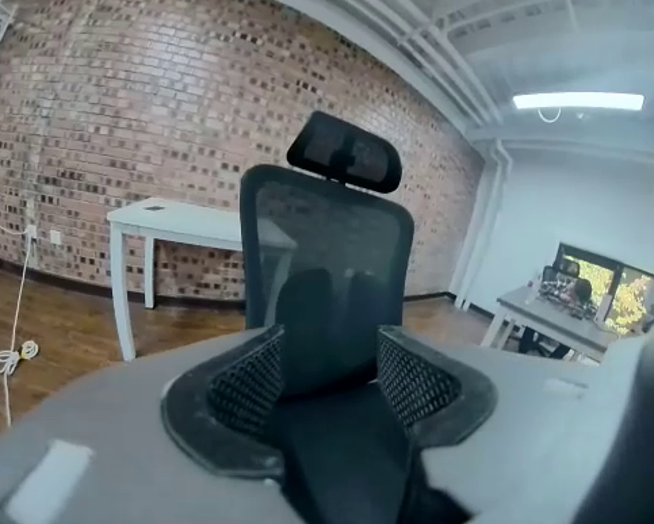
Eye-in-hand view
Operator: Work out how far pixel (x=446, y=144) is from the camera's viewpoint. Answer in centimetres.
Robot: 198.1 centimetres.
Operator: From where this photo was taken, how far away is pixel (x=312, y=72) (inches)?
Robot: 42.7 inches.
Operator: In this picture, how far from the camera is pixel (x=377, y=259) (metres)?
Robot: 0.549 metres.
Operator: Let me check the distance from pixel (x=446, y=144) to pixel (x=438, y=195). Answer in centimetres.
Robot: 64.5 centimetres.
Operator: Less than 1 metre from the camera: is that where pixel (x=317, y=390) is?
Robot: Yes.
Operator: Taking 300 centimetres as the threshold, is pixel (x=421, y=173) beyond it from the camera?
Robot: No.
